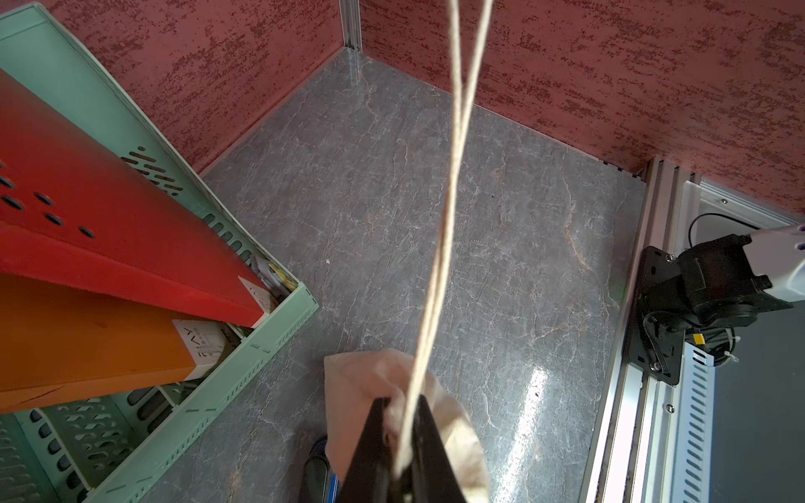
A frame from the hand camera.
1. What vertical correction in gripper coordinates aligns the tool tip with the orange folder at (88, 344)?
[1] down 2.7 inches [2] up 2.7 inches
[1]
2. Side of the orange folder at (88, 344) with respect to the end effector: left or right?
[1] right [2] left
[2]
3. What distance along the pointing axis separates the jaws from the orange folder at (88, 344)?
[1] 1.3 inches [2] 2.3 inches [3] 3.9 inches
[3]
